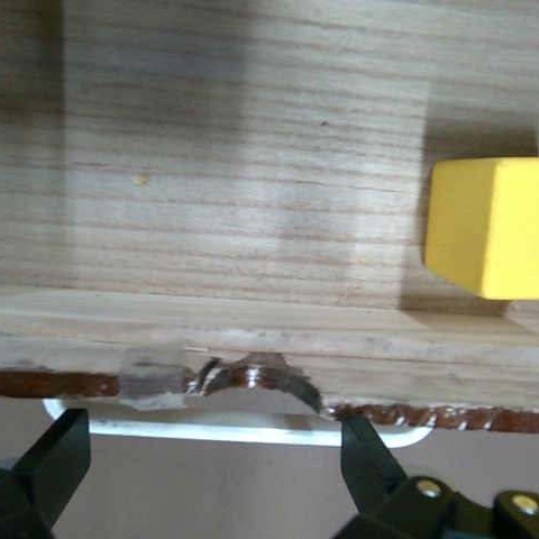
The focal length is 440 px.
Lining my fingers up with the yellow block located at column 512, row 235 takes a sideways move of 10.3 cm right.
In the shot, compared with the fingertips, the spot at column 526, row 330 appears higher.
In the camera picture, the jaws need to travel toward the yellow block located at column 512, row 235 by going up.
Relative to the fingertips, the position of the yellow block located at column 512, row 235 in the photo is higher.
